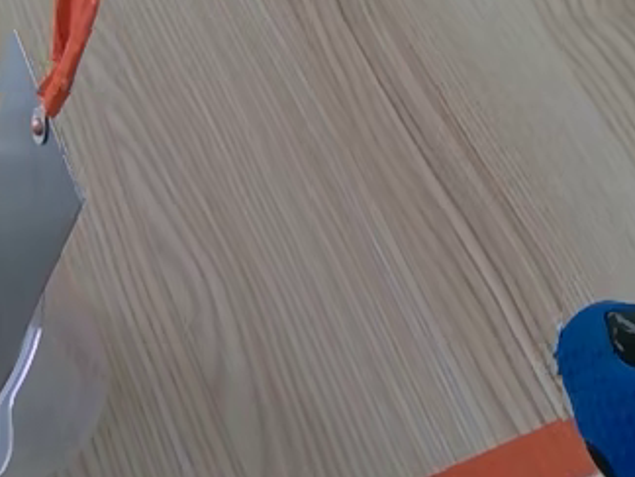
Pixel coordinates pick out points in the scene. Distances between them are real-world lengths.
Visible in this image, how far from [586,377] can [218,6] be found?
0.265m

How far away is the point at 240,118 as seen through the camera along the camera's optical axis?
1.010ft

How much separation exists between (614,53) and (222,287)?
182 millimetres

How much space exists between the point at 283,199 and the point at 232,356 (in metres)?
0.063

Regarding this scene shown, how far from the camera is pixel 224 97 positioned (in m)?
0.312

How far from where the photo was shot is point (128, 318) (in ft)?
0.904

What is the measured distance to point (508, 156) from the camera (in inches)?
11.67

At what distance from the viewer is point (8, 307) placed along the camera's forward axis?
0.180 m

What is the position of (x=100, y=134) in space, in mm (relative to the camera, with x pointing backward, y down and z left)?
(-308, -40, 85)

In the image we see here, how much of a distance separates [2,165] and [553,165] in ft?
0.658

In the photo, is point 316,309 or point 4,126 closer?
point 4,126

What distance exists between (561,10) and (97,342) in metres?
0.227

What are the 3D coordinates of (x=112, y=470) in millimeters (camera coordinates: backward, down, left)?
(-253, 78, 69)

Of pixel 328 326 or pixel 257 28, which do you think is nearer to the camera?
pixel 328 326

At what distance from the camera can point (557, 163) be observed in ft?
0.965

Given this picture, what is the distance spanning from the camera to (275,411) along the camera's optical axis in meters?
0.259

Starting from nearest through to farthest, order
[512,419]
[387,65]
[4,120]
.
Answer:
[4,120] < [512,419] < [387,65]

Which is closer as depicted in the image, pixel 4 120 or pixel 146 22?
pixel 4 120

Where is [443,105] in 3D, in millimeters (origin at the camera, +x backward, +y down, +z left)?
(-307, -52, -50)

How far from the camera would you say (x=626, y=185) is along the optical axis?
28.9 centimetres

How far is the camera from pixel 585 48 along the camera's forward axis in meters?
0.315

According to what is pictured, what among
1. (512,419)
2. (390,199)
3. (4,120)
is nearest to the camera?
(4,120)

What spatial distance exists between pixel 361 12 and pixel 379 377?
0.507ft
